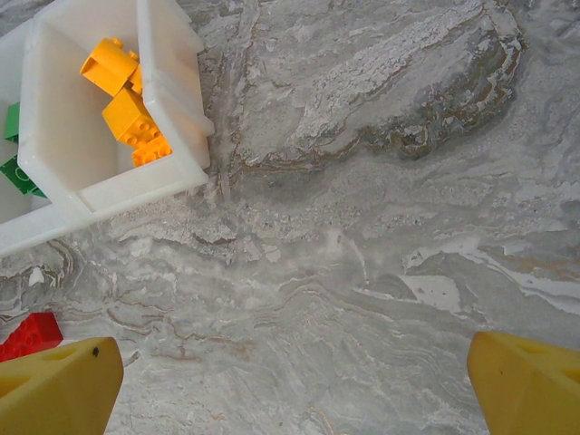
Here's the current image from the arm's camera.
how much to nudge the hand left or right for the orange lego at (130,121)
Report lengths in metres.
left by 0.134

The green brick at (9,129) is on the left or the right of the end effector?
left

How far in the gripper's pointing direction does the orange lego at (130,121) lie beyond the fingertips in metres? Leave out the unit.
0.230

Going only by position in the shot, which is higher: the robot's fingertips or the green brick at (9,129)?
the green brick at (9,129)

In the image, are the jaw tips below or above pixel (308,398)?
above

